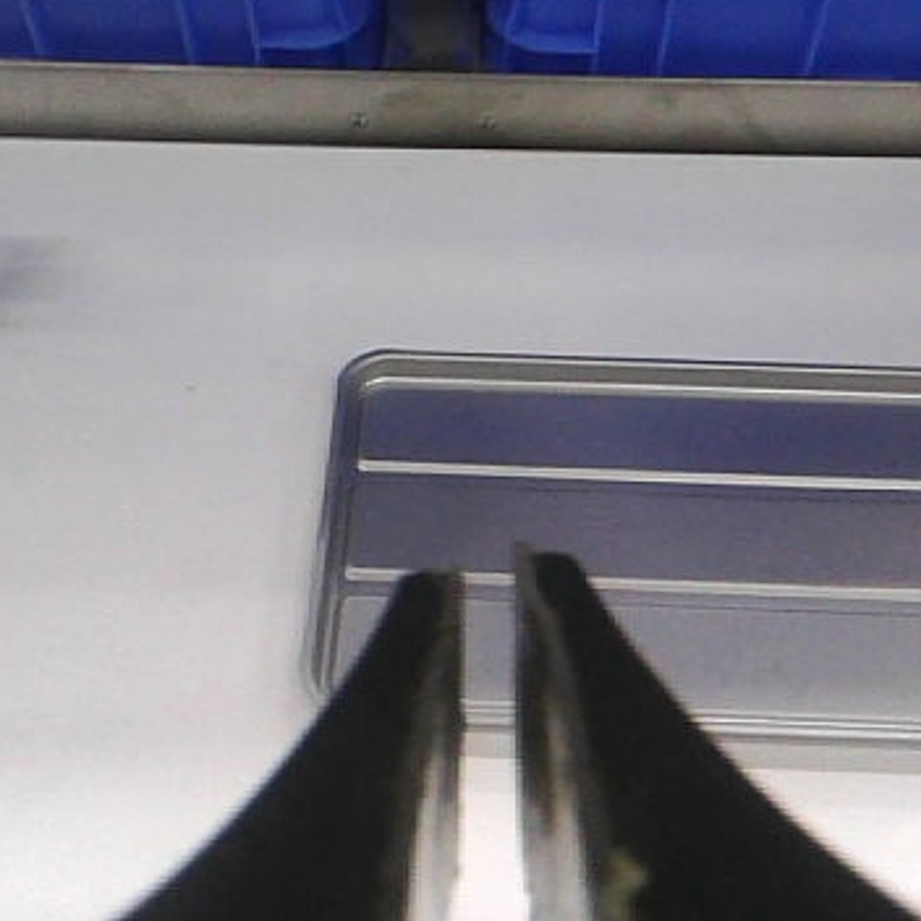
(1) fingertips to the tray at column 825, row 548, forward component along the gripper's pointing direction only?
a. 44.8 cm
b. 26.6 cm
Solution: b
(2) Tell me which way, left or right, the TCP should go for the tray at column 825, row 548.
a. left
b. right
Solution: b
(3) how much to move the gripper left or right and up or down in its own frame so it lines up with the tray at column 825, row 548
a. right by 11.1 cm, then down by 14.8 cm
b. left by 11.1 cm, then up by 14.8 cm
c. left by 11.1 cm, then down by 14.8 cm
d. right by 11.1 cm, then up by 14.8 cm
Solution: a
